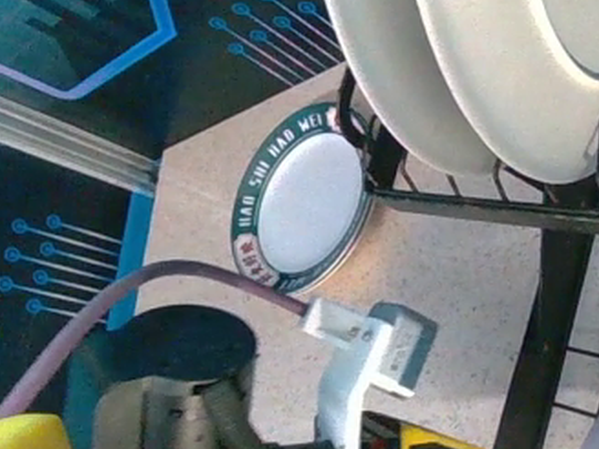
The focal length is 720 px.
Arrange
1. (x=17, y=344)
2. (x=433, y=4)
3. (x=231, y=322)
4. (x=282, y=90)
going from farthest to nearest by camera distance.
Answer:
(x=17, y=344)
(x=282, y=90)
(x=231, y=322)
(x=433, y=4)

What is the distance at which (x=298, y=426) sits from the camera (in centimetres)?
65.8

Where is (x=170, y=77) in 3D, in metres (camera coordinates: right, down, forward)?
(-0.146, -0.170, 0.849)

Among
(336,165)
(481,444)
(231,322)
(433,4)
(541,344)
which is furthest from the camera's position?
(336,165)

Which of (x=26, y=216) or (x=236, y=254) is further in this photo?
(x=26, y=216)

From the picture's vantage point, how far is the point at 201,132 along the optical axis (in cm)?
95.2

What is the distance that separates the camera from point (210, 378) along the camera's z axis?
0.956 feet

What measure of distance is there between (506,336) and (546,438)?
0.259ft

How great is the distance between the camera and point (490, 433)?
0.51m

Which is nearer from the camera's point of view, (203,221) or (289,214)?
(289,214)

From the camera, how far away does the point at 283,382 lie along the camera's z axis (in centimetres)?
69.0

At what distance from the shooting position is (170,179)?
97.1cm

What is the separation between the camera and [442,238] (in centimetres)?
59.8

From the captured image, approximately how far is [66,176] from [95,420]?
0.76 m

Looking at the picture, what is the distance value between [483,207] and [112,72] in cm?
67.2

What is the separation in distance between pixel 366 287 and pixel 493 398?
6.75 inches

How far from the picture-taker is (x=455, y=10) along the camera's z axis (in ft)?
0.56

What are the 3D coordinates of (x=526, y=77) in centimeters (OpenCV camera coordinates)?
(6.3, -4.1, 19.2)

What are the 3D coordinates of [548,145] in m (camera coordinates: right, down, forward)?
(0.076, -0.024, 0.210)

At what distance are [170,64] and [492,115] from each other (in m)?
0.68

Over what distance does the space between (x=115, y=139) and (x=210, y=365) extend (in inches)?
29.63

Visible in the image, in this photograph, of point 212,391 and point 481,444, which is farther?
point 481,444

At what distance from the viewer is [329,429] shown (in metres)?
0.36
